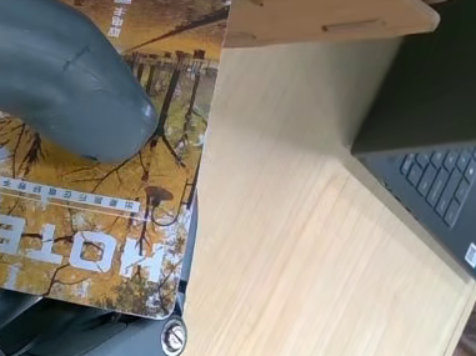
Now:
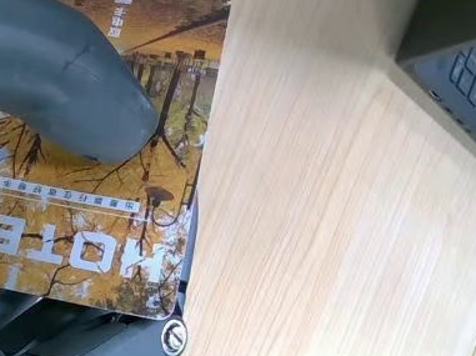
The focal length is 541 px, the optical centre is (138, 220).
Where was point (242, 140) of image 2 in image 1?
[201, 218]
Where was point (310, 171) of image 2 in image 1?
[264, 249]
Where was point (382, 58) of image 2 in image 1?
[339, 147]
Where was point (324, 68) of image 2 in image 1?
[283, 155]
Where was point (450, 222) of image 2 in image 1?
[395, 301]
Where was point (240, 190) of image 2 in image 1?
[195, 264]
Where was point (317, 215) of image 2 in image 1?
[268, 290]
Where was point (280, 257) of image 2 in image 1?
[229, 329]
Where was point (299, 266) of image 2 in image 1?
[247, 338]
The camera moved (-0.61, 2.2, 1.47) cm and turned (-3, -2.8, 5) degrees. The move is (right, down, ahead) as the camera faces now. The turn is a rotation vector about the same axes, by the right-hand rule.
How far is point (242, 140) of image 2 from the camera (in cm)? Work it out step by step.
Match in image 1: (201, 218)
Lens distortion: small
With the camera's turn undone = (201, 218) rotated by (3, 2.8, -5) degrees = (226, 183)
Disparity in y = 183 - 140 = 43 px
Pixels from centre = 183 - 220 = -37 px
Depth = (focal length × move down - pixels from centre × move ahead) / disparity = (541 × 2.2 - (-37) × 1.47) / 43 = (1190.2 - (-54.39)) / 43 = 1244.59 / 43 = 28.9 cm
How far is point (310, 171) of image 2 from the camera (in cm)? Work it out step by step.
Match in image 1: (264, 249)
Lens distortion: small
With the camera's turn undone = (264, 249) rotated by (3, 2.8, -5) degrees = (293, 208)
Disparity in y = 208 - 171 = 37 px
Pixels from centre = 208 - 220 = -12 px
Depth = (focal length × move down - pixels from centre × move ahead) / disparity = (541 × 2.2 - (-12) × 1.47) / 37 = (1190.2 - (-17.64)) / 37 = 1207.84 / 37 = 32.6 cm
